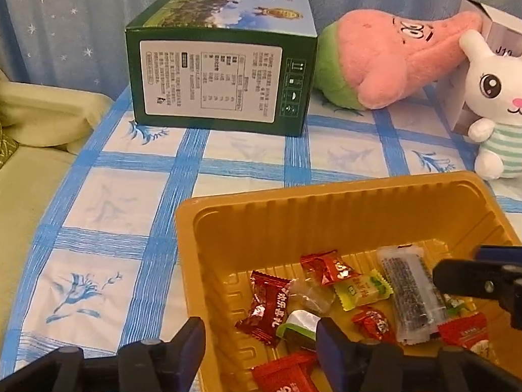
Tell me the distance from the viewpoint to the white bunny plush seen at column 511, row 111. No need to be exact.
Its depth is about 36 cm.

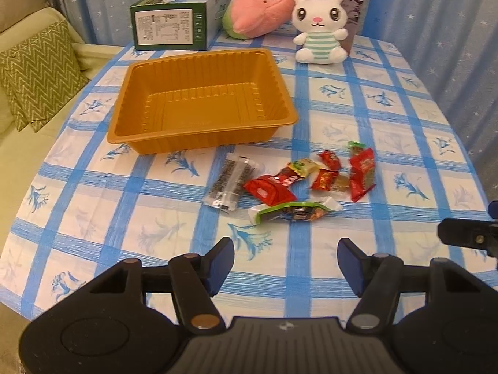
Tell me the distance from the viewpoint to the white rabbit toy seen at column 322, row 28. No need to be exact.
Its depth is about 53 cm.

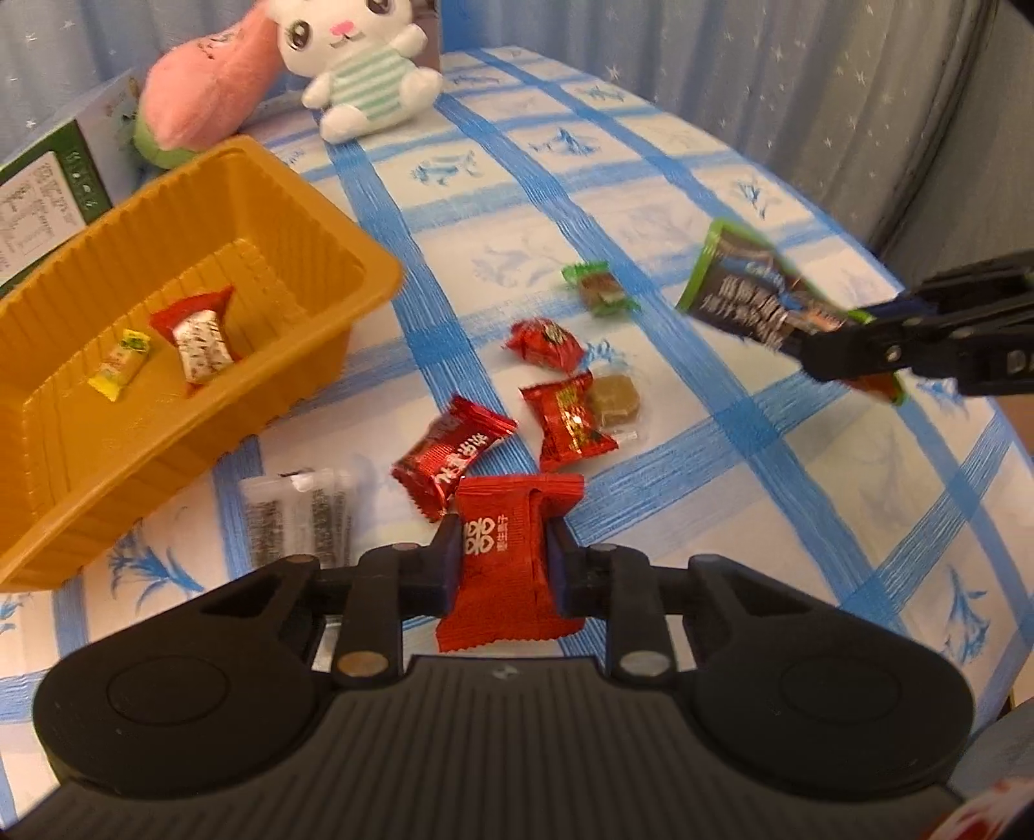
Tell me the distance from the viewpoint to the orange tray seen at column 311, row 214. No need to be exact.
Its depth is about 20 cm.

